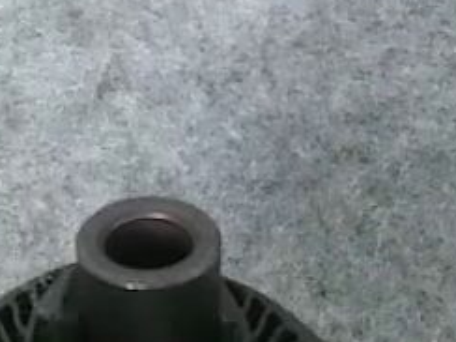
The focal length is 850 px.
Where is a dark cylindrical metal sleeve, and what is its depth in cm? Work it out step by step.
Location: (142, 296)
Edge pixels: (85, 334), (219, 334)
Span in the image = 219 - 85 = 134 px
Real span ~ 1.8 cm
Depth = focal length * real span / span in the image = 850 * 1.8 / 134 = 11.4 cm
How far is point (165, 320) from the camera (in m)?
0.11
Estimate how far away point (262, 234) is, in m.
0.22
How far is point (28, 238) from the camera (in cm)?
22.8
